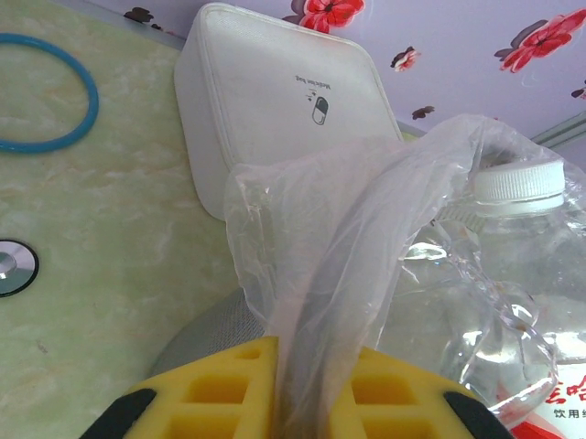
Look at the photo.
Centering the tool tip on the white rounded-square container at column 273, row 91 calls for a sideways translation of 1.1 in to the left.
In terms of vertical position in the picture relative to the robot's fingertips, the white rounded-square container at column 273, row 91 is further up.
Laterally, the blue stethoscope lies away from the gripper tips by 8.4 in to the left.
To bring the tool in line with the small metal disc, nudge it left.
